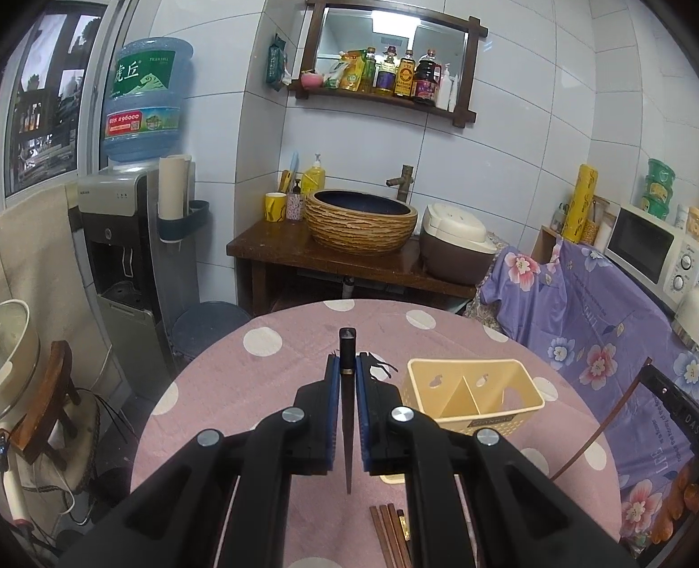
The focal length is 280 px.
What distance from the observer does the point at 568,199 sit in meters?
1.027

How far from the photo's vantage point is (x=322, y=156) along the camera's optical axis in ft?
3.568

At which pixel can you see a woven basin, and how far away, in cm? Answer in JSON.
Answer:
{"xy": [361, 226], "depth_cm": 77.7}

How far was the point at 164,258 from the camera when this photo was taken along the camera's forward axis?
27.42 inches

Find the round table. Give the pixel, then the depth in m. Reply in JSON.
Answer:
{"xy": [275, 349], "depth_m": 0.443}

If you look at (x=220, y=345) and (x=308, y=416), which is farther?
(x=220, y=345)

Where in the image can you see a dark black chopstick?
[347, 421]

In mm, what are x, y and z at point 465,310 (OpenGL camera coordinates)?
(372, -82, -828)

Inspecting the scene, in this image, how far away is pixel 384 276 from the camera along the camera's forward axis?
80.1 centimetres

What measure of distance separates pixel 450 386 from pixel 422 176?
1027 millimetres

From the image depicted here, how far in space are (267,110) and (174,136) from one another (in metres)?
0.362

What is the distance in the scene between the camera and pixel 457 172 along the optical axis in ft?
3.503

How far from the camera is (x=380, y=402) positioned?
83mm

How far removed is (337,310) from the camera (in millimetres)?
576

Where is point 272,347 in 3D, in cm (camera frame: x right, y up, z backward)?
(-13.1, -10.8, -44.6)

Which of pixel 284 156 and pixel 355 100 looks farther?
pixel 284 156

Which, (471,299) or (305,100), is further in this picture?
(305,100)

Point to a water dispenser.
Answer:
[123, 260]

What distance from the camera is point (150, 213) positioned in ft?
1.904

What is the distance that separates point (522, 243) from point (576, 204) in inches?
14.73

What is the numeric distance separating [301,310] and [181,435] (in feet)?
1.119

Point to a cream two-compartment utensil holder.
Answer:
(475, 394)
